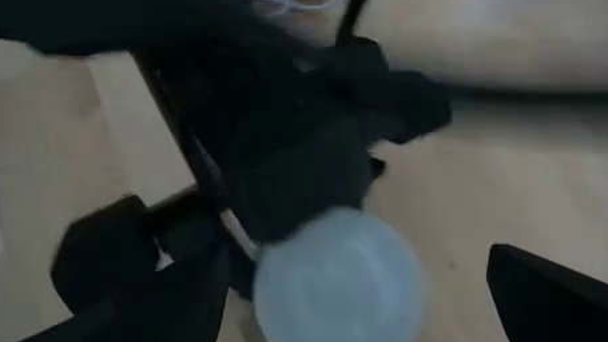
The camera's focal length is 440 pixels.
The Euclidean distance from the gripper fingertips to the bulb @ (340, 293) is 0.035 m.
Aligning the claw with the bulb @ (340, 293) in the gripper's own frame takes 0.003 m to the left and 0.027 m down.
